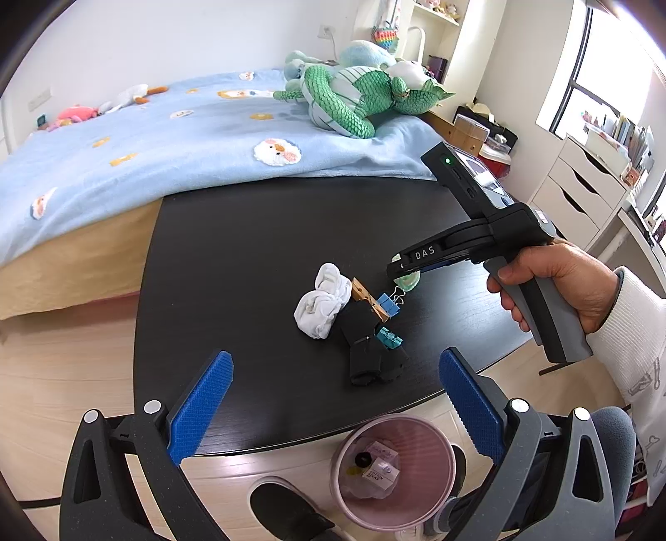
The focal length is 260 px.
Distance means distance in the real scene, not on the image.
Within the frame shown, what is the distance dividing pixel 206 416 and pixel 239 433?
12.8 centimetres

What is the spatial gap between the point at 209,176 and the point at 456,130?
0.528 meters

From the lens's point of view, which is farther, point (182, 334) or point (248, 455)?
point (248, 455)

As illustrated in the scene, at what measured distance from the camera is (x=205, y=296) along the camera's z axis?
250 millimetres

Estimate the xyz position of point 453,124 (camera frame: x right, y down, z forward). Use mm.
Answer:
(273, -365, 467)

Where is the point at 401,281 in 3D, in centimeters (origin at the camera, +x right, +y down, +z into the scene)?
(7.6, -0.1, 29.2)

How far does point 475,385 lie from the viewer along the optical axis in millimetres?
78

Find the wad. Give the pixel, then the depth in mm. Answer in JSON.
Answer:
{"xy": [406, 283], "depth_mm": 292}

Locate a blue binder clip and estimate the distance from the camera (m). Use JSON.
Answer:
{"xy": [389, 304], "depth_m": 0.275}

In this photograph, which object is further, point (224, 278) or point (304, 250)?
point (304, 250)

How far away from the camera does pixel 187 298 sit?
24.4 centimetres

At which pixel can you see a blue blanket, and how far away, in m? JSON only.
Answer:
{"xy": [167, 137], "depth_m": 0.430}

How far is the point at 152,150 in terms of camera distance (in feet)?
1.174

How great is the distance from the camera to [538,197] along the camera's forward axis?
0.790 m

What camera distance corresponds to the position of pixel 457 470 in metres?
0.426

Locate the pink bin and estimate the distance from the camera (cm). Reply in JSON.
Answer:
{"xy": [429, 479], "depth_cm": 34.9}

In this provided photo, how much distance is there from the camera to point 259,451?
0.583ft

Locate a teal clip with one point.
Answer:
[389, 339]

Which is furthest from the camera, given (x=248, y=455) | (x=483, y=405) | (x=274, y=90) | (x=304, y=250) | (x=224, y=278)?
(x=274, y=90)

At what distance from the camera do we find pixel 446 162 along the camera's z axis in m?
0.185

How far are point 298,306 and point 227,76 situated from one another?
4.395ft

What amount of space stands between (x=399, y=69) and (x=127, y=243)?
0.712 m
